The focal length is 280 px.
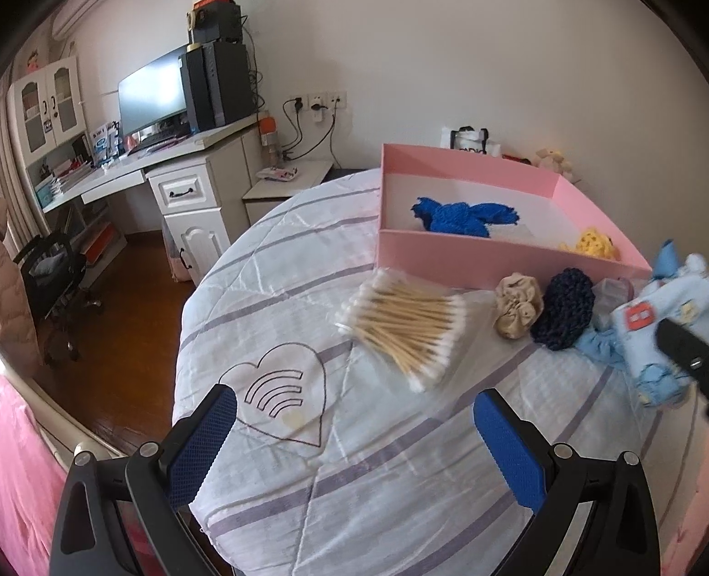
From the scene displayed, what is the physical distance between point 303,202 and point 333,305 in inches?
8.15

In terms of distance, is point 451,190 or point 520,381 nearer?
point 520,381

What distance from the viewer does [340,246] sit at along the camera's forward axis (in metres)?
0.310

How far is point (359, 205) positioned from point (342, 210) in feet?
0.096

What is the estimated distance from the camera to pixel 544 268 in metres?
0.226

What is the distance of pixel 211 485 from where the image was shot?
0.135 m

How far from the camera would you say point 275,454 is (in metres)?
0.156

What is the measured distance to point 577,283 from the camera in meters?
0.195

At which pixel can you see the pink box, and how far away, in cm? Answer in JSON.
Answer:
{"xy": [490, 262], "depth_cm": 23.1}

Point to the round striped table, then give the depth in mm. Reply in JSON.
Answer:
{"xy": [307, 271], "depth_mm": 279}

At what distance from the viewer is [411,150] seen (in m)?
0.431

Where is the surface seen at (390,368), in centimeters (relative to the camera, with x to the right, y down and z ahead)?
(2.6, 5.9, 20.4)

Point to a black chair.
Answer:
(51, 271)

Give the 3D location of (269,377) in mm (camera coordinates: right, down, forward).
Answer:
(-62, 65, 197)

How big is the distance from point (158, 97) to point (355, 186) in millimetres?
1378

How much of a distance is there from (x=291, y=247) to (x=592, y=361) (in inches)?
13.10

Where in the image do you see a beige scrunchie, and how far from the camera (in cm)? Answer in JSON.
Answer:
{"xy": [519, 305], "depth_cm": 19.6}

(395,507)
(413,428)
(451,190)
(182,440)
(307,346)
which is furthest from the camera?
(451,190)

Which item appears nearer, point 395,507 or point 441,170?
point 395,507

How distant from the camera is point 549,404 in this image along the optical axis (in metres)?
0.174

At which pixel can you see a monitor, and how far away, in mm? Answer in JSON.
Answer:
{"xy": [154, 100], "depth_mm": 953}

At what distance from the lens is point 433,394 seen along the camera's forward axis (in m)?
0.188
